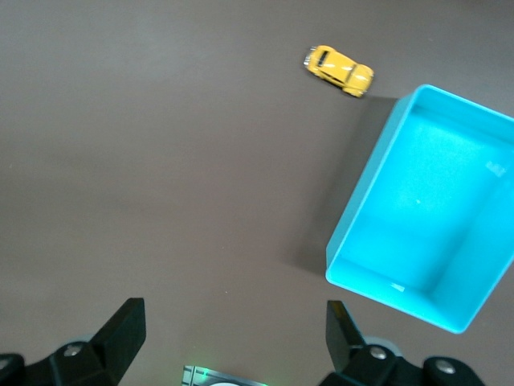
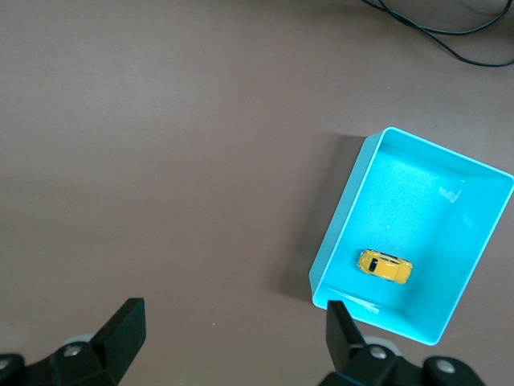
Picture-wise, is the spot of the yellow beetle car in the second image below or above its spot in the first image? below
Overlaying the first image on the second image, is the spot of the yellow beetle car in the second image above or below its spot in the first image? below
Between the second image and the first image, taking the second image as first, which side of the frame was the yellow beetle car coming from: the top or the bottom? the bottom
